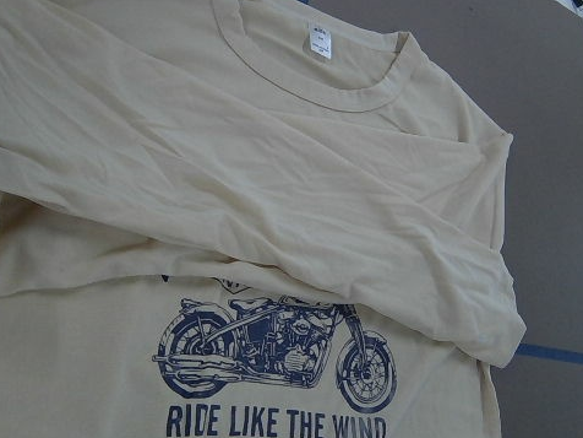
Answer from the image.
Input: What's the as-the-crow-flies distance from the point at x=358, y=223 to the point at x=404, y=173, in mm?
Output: Around 71mm.
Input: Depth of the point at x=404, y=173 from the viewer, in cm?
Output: Around 46.0cm.
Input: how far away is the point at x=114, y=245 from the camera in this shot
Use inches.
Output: Around 12.8in.
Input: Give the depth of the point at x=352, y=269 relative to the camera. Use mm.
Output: Around 399mm.
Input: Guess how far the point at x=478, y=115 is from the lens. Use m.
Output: Around 0.524m.
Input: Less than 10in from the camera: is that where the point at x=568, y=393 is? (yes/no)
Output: No.
